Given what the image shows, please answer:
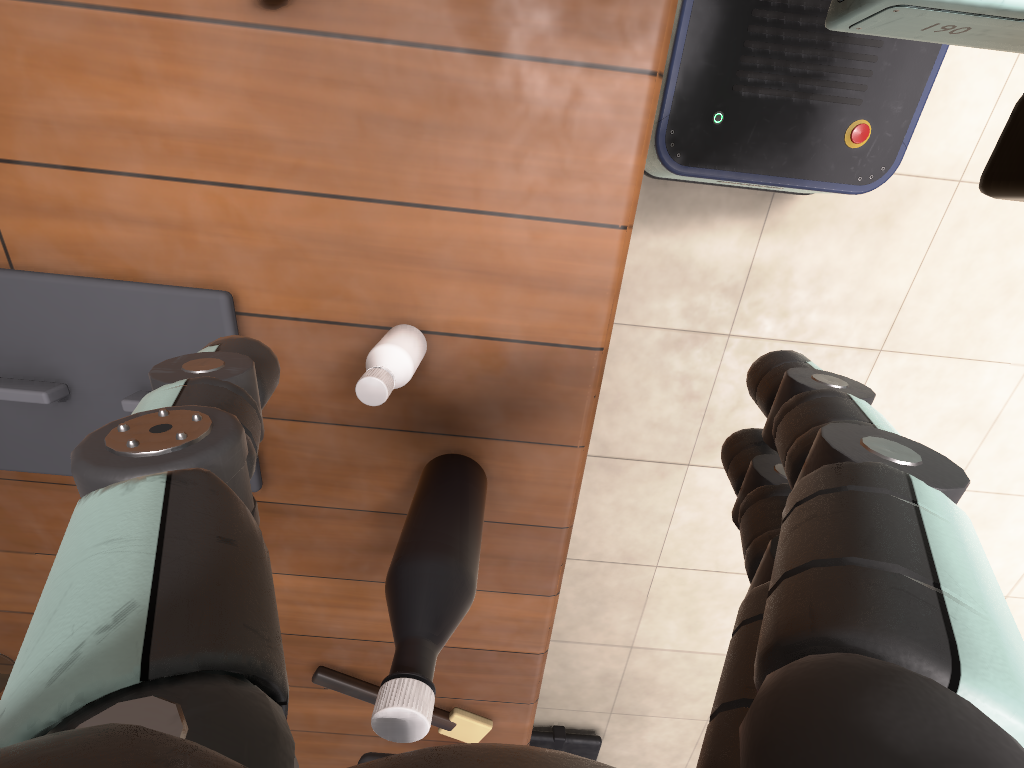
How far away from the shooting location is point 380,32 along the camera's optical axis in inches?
11.47

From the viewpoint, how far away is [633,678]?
1886 millimetres

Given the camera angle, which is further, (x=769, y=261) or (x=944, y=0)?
(x=769, y=261)

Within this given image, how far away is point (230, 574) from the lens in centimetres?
6.3

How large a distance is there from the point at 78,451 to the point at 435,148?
30.3cm

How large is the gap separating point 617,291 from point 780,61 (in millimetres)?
765

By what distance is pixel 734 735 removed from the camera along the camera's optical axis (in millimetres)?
67

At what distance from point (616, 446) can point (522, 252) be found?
1162mm

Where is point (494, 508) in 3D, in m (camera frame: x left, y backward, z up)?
(0.018, -0.450, -0.128)

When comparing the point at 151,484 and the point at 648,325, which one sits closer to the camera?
the point at 151,484

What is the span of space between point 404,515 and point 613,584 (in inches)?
57.08

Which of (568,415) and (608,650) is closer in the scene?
(568,415)

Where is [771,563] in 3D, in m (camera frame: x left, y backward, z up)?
(-0.058, -0.098, -0.040)

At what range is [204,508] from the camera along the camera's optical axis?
0.233 feet

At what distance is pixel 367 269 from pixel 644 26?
258 mm

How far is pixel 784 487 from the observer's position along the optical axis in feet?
0.41

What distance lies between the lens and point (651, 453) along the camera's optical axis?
142.7 centimetres

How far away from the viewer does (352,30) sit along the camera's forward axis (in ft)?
0.95

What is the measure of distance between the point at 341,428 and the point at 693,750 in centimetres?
261.2

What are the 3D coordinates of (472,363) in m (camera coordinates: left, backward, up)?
(0.035, -0.386, 0.018)

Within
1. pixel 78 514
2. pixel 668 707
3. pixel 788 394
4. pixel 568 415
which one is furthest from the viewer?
pixel 668 707

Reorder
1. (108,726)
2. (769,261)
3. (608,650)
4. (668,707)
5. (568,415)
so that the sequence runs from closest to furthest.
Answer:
(108,726) → (568,415) → (769,261) → (608,650) → (668,707)

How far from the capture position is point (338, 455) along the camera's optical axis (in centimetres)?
42.7
